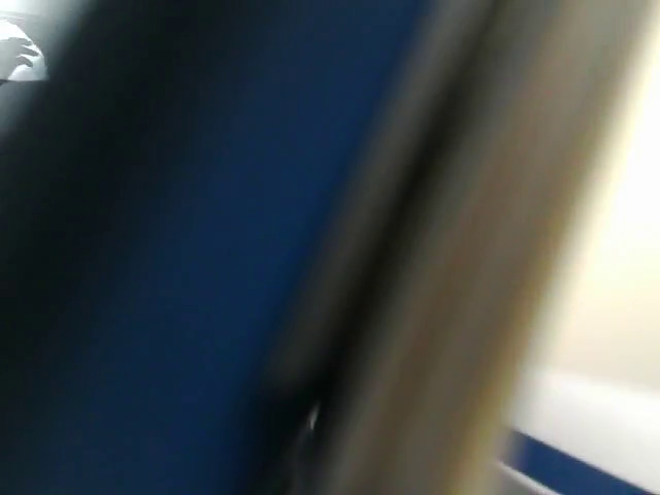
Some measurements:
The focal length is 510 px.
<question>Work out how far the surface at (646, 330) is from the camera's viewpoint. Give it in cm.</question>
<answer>17.1 cm.</answer>
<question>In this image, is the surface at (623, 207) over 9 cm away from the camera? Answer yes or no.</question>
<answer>Yes.</answer>
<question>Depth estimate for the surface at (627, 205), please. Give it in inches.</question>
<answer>7.0 in.</answer>
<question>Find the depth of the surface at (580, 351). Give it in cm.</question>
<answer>19.5 cm.</answer>
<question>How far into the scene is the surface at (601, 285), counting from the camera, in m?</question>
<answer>0.187 m.</answer>
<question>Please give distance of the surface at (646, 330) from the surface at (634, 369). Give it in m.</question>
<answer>0.014 m.</answer>
